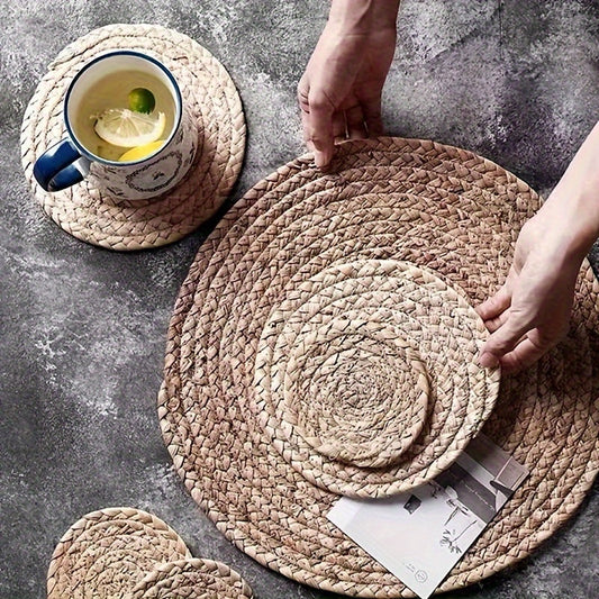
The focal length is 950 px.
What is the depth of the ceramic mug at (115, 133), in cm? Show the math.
Edge pixels: (35, 160), (194, 159)
Actual span ≈ 14.8 cm
Span in pixels = √((194 − 35)² + (160 − 159)²) = 159 px
Depth = focal length × actual span / span in pixels = 950 × 14.8 / 159 = 88.4 cm
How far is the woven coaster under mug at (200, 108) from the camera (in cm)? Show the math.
Edge pixels: (19, 136), (246, 136)
Actual span ≈ 23.2 cm
Span in pixels = 246 − 19 = 227 px
Depth = focal length × actual span / span in pixels = 950 × 23.2 / 227 = 97.1 cm
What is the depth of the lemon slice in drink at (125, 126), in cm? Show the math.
Edge pixels: (94, 125), (163, 131)
Actual span ≈ 6.6 cm
Span in pixels = √((163 − 94)² + (131 − 125)²) = 69 px
Depth = focal length × actual span / span in pixels = 950 × 6.6 / 69 = 90.9 cm
